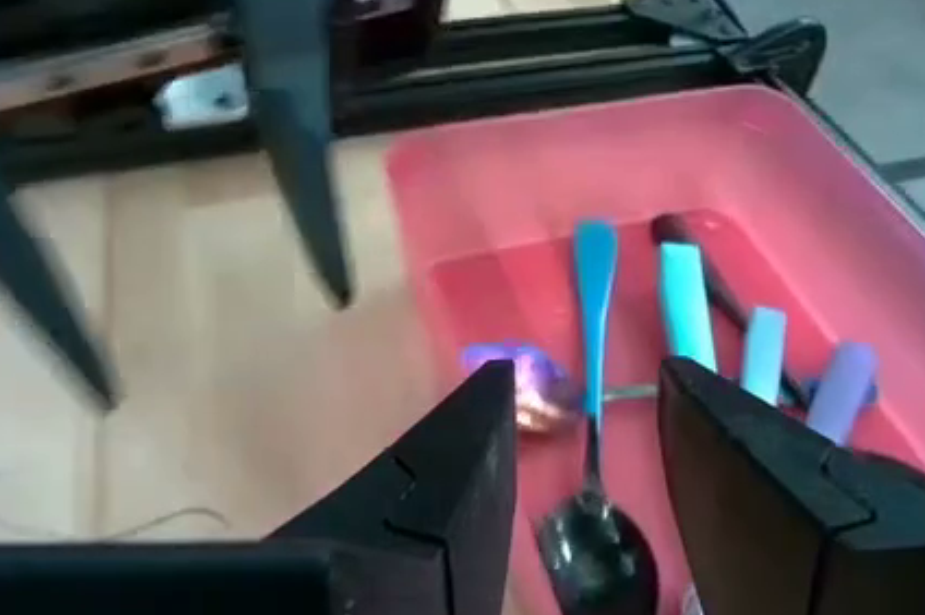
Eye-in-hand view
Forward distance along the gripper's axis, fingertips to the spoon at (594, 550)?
8.8 cm

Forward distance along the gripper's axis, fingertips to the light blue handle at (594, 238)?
23.0 cm

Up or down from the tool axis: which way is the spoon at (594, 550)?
down

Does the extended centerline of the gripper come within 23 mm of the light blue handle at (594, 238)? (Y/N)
N

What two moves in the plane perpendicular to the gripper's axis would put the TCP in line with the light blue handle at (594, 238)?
1.3 cm right, 4.5 cm down

